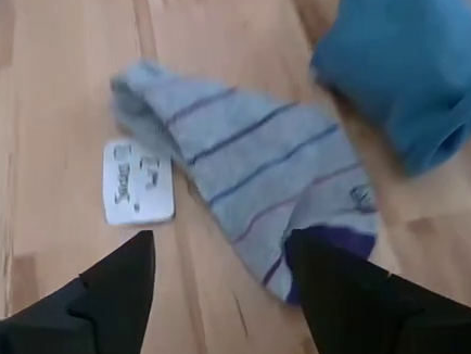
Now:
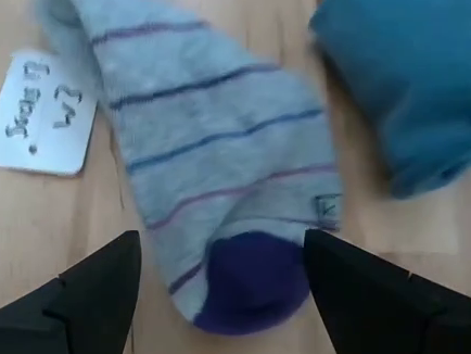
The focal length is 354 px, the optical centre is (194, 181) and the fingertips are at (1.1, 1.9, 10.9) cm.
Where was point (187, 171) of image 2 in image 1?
[252, 195]
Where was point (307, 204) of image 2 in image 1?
[347, 197]
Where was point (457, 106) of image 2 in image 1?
[431, 101]
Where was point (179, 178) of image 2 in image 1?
[247, 201]
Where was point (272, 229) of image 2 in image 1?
[327, 221]
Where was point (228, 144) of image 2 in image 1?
[276, 169]
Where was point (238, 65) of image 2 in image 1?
[268, 111]
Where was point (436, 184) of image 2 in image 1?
[441, 158]
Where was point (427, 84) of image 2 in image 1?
[406, 89]
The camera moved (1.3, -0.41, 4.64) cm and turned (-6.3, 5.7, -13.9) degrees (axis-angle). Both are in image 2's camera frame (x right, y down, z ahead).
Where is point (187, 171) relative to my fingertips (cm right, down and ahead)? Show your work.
Same point in image 1: (252, 195)
Lens distortion: small
Without the rotation = (252, 195) rotated by (6.3, -5.7, 13.9) degrees = (216, 166)
Parallax in x = 216 − 187 = 29 px
Pixels from centre = 216 − 194 = 22 px
Depth = (focal length × move right − pixels from centre × move ahead) / parallax = (354 × 1.3 − 22 × 4.64) / 29 = (460.2 − 102.08) / 29 = 358.12 / 29 = 12.3 cm
Right of the camera = (x − centre x) × depth / focal length = (187 − 194) × 12.3 / 354 = -0.2 cm
Down from the camera = (y − centre y) × depth / focal length = (171 − 181) × 12.3 / 354 = -0.3 cm
Offset = (right, down, depth) − fingertips = (-0.2, -0.3, 12.3) − (1.1, 1.9, 10.9) = (-1.3, -2.2, 1.4) cm
Between the fingers? no
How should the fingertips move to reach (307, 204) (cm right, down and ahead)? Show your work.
Same point in image 1: (347, 197)
Lens distortion: small
Without the rotation = (347, 197) rotated by (6.3, -5.7, 13.9) degrees = (303, 189)
Parallax in y = 189 − 204 = -15 px
Pixels from centre = 189 − 181 = 8 px
Depth = (focal length × move down − pixels from centre × move ahead) / parallax = (354 × (-0.41) − 8 × 4.64) / (-15) = (-145.14 − 37.12) / (-15) = -182.26 / (-15) = 12.2 cm
Right of the camera = (x − centre x) × depth / focal length = (307 − 194) × 12.2 / 354 = 3.9 cm
Down from the camera = (y − centre y) × depth / focal length = (204 − 181) × 12.2 / 354 = 0.8 cm
Offset = (right, down, depth) − fingertips = (3.9, 0.8, 12.2) − (1.1, 1.9, 10.9) = (2.8, -1.1, 1.3) cm
Between the fingers? maybe
